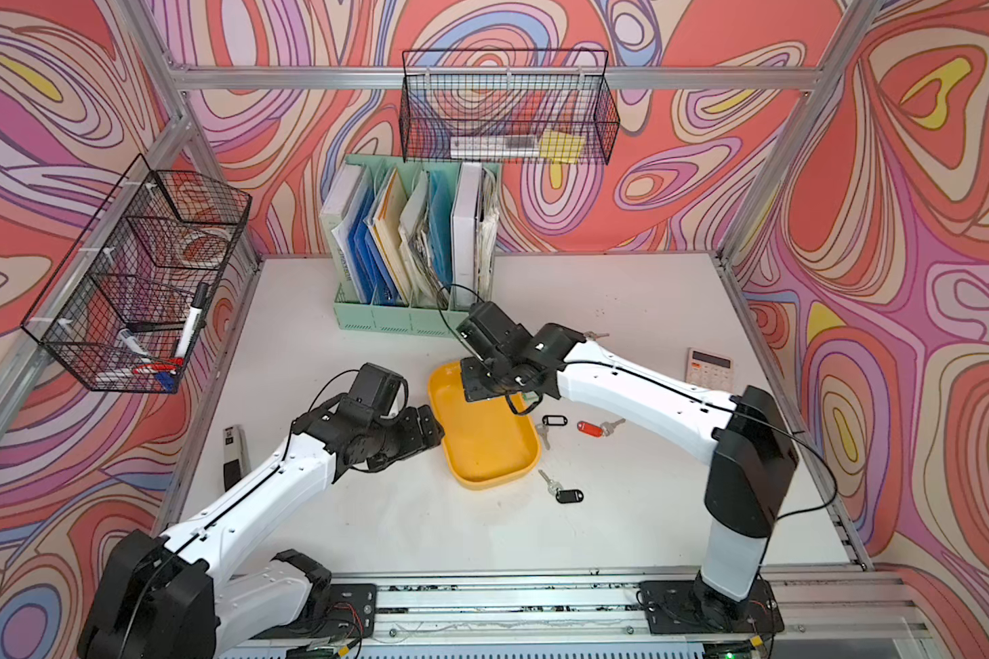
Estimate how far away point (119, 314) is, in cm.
75.0
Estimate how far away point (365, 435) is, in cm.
62.4
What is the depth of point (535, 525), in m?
0.83
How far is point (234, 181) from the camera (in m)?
1.09
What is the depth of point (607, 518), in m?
0.84
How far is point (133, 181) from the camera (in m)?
0.82
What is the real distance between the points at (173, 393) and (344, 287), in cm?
42.5
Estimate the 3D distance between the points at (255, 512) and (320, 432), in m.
0.13
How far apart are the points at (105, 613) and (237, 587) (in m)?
0.15
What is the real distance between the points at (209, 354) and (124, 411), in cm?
26.7
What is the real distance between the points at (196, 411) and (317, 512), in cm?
37.0
